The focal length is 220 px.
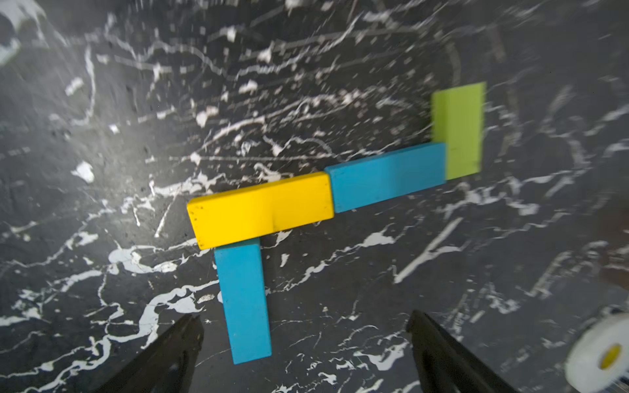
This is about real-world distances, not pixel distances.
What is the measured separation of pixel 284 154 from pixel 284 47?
0.200 feet

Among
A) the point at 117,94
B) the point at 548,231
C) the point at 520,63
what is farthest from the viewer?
the point at 548,231

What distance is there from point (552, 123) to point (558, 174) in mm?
50

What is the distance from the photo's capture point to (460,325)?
23.5cm

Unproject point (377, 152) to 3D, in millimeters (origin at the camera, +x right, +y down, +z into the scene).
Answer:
(55, -33, 166)

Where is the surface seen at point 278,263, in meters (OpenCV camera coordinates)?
(-0.020, 0.046, 0.171)

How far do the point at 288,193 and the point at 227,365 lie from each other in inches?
5.91

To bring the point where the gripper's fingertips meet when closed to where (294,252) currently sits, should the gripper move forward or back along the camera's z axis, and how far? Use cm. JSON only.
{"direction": "forward", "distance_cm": 7.7}

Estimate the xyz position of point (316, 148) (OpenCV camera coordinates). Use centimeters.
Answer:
(0.8, -3.4, 15.6)

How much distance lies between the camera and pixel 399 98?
0.16m

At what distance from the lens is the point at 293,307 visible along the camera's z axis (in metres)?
0.18

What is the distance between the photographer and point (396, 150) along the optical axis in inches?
6.44

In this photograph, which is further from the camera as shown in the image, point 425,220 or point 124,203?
point 425,220

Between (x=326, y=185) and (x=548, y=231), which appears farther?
(x=548, y=231)

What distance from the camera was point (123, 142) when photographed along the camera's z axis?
0.13 m

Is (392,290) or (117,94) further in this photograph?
(392,290)

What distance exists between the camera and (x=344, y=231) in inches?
6.96

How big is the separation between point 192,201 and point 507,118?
9.90 inches

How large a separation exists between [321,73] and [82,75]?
135mm

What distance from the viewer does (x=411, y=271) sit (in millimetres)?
202

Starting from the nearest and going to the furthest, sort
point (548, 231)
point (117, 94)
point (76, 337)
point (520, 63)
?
point (117, 94) < point (76, 337) < point (520, 63) < point (548, 231)

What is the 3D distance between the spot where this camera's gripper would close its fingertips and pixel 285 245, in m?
0.08

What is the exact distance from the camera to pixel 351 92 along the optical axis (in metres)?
0.15

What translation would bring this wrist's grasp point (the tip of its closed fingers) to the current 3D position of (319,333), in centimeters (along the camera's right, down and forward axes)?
(1.2, 6.1, 10.1)

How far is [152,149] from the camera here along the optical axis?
13.5 cm

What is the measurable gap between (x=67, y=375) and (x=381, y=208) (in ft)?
0.85

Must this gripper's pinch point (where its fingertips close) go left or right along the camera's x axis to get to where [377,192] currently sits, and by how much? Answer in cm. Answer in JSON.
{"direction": "right", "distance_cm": 5.1}
